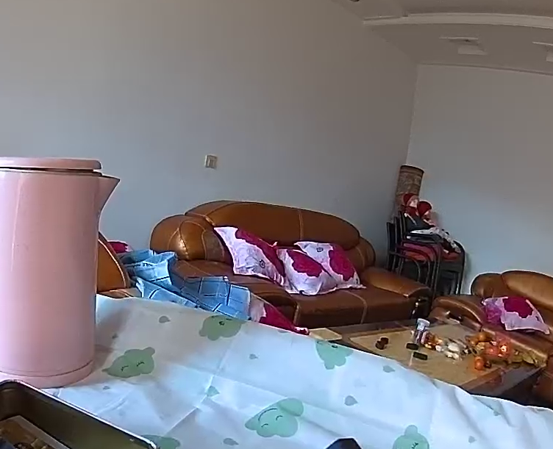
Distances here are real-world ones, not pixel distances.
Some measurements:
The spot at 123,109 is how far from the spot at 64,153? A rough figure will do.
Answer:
They're about 46 cm apart.
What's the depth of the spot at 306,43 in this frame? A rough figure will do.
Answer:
It's about 363 cm away.
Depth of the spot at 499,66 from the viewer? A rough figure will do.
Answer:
410 cm or so.
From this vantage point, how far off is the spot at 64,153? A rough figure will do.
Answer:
Approximately 238 cm.
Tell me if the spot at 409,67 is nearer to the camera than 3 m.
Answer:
No
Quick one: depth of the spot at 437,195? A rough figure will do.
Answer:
Approximately 459 cm.
